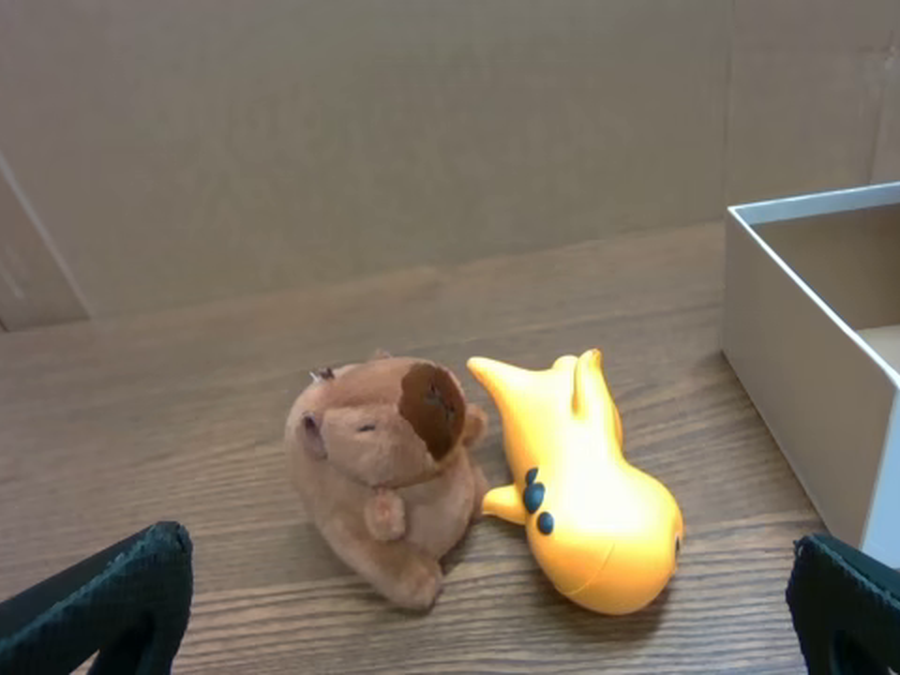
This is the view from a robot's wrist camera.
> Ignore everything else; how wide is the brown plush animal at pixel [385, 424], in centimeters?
Maybe 10.1 centimeters.
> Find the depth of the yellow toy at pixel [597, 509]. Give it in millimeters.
The depth is 237 millimeters.
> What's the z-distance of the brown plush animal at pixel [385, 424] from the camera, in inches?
I'd say 9.7 inches.
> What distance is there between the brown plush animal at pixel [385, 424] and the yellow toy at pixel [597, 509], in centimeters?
Approximately 9.0 centimeters.
